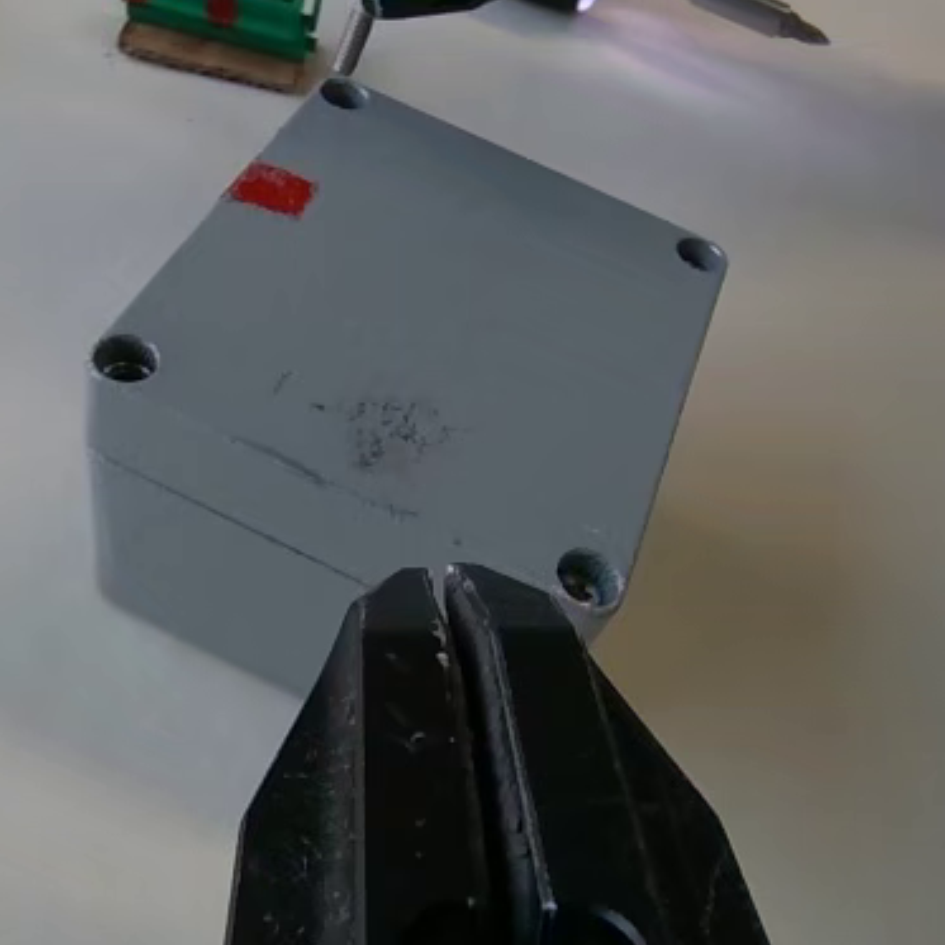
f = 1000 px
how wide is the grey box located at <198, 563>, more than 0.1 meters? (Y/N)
N.
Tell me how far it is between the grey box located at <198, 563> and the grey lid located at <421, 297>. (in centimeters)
4.9 centimeters or so.
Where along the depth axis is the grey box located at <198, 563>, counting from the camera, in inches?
The depth is 5.6 inches.
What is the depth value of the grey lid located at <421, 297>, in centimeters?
14.1 centimeters.
